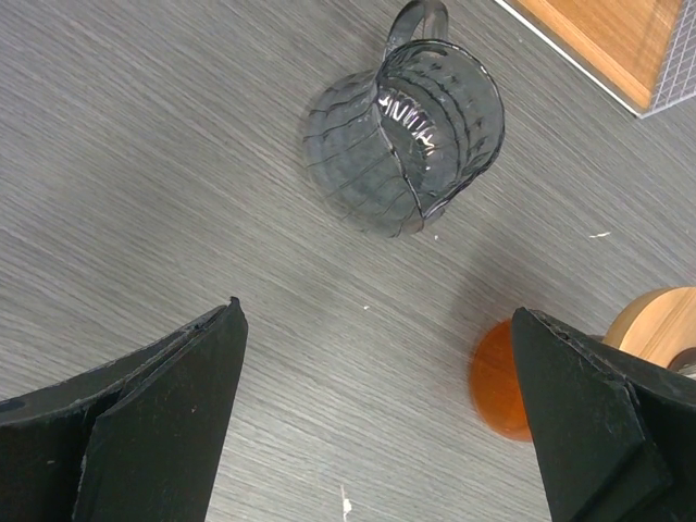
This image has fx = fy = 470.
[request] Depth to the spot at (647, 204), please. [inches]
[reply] 16.0 inches
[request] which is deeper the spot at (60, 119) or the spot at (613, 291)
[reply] The spot at (613, 291)
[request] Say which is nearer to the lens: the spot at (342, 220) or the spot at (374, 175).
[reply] The spot at (374, 175)
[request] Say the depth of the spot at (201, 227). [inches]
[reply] 11.4 inches
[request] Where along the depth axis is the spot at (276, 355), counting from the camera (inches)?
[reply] 11.6 inches
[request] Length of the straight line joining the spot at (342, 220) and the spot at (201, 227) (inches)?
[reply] 3.4 inches
